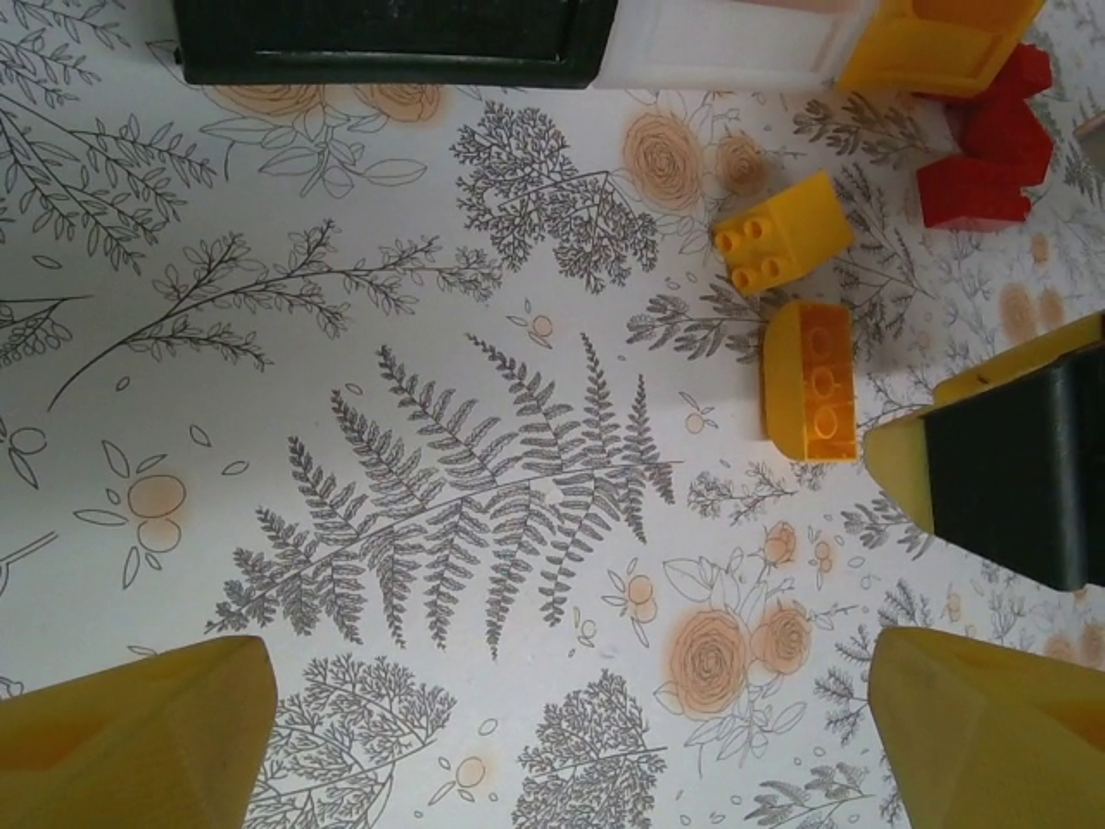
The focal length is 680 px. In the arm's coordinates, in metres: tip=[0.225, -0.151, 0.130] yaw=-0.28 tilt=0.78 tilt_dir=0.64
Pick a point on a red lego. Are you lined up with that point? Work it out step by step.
Red lego: pixel (969, 194)
Where the gripper would land if lowered vertically: (362, 586)
Gap right in the picture: about 0.293 m
Gap up in the picture: about 0.176 m
Picture right, in the arm's axes = (cos(yaw), sin(yaw)) = (cos(-0.28), sin(-0.28)) = (0.961, -0.276)
Picture up, in the arm's axes = (-sin(yaw), cos(yaw)) = (0.276, 0.961)
Move = gap right * picture right + gap up * picture up = 0.293 * (0.961, -0.276) + 0.176 * (0.276, 0.961) = (0.330, 0.088) m
New position = tip + move = (0.225, -0.151) + (0.330, 0.088) = (0.555, -0.063) m
Distance to move = sqrt(0.330^2 + 0.088^2) = 0.342 m
Lined up (within 0.02 m)? 0.342 >= 0.02, so no
